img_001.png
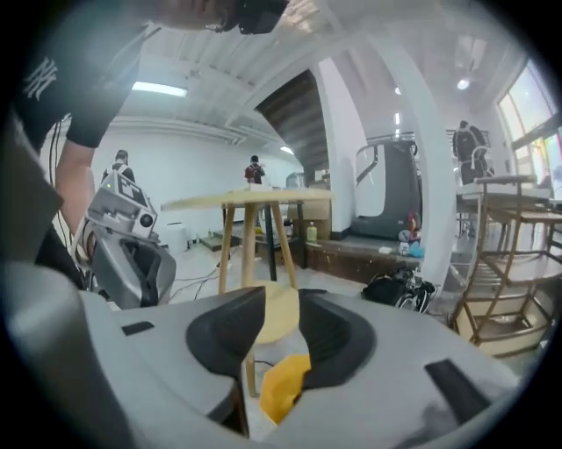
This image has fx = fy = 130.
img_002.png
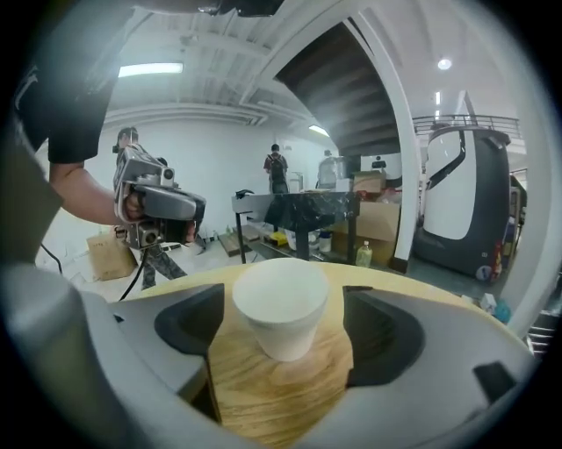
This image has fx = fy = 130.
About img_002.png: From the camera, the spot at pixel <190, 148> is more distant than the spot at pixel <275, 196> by 154 cm.
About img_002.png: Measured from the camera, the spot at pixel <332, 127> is 209 cm away.
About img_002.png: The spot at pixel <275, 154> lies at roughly 258 cm from the camera.
